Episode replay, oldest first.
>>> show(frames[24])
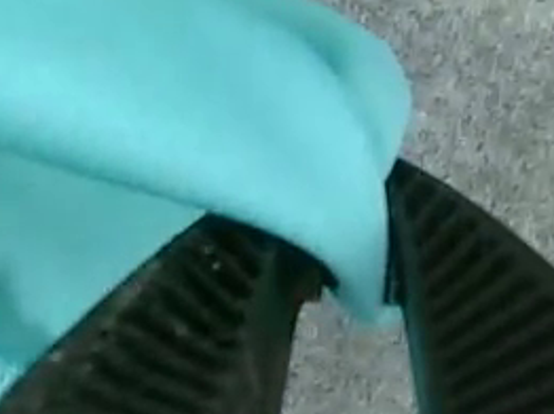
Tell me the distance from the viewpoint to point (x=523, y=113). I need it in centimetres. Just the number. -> 21.3
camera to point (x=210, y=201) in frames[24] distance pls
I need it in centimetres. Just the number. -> 12.3
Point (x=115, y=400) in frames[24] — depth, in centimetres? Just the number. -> 9.6
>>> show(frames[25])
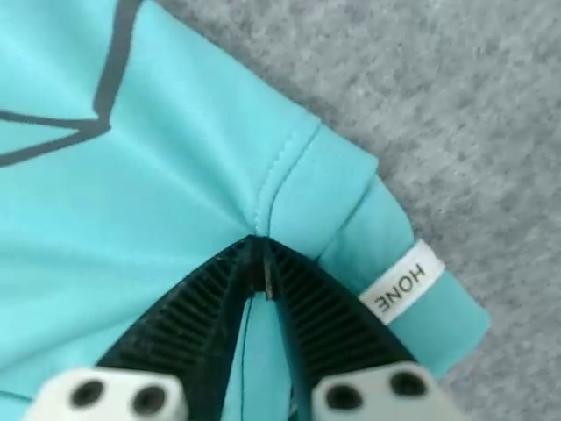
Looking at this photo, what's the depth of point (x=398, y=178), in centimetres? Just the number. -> 11.2
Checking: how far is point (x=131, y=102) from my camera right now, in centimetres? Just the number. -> 10.3
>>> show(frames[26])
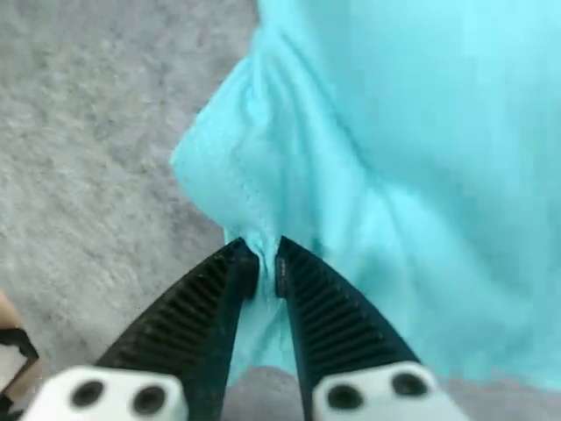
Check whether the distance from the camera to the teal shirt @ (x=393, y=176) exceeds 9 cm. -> yes
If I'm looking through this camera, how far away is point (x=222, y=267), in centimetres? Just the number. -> 11.6
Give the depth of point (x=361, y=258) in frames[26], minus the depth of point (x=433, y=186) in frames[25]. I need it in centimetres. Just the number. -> 2.1
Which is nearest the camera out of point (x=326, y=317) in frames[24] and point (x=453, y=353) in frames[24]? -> point (x=453, y=353) in frames[24]
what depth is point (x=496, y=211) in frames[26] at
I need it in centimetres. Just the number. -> 12.0
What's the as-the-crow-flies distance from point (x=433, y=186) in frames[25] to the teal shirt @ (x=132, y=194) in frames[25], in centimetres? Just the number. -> 8.5
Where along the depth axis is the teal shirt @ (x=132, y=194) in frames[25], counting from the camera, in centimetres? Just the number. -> 11.3
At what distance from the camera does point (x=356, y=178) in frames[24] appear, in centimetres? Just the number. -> 13.0
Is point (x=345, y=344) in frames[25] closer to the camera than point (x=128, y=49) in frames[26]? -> yes
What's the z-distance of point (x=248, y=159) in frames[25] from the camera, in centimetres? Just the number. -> 10.9
